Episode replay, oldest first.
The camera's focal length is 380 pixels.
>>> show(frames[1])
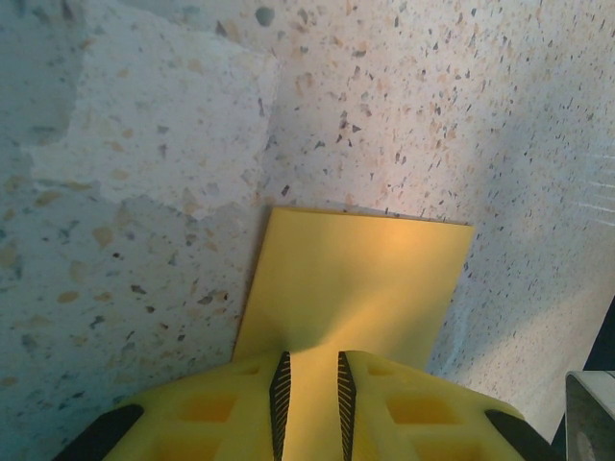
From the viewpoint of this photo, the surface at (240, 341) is 8.2 cm away.
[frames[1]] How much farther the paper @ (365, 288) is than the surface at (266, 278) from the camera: 2.5 cm.
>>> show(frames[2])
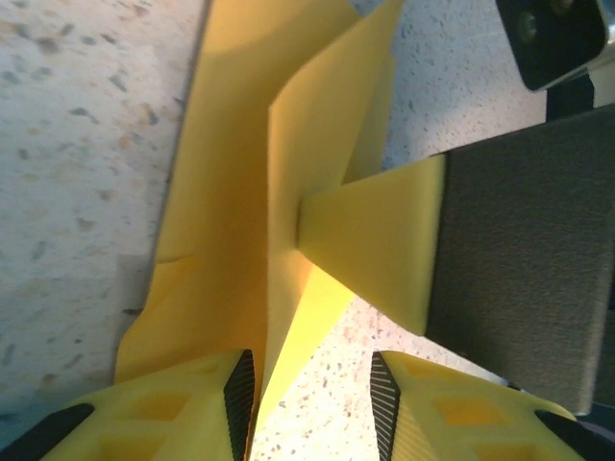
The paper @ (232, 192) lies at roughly 9.9 cm from the camera.
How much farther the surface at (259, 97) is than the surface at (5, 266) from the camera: 4.0 cm.
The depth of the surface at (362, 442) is 16.9 cm.
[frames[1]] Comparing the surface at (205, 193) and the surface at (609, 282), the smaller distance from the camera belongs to the surface at (205, 193).
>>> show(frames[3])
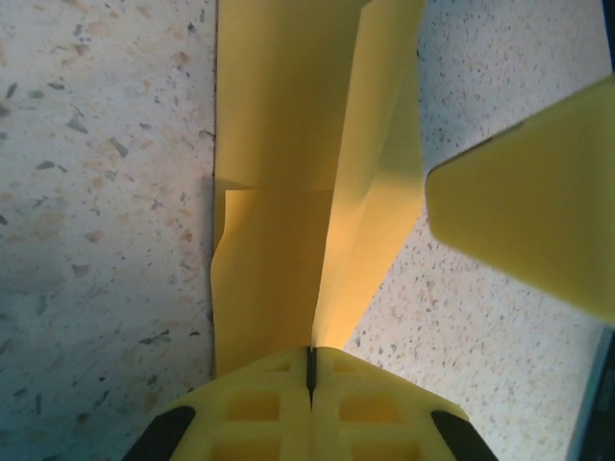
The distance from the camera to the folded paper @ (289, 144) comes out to 11.0 cm.
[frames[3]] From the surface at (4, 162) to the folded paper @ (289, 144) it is 6.7 cm.
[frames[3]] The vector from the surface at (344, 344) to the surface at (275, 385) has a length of 5.8 cm.
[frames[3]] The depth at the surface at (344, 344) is 12.5 cm.
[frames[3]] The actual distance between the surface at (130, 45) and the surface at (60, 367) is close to 7.1 cm.
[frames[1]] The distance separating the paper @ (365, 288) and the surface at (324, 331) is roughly 1.7 cm.
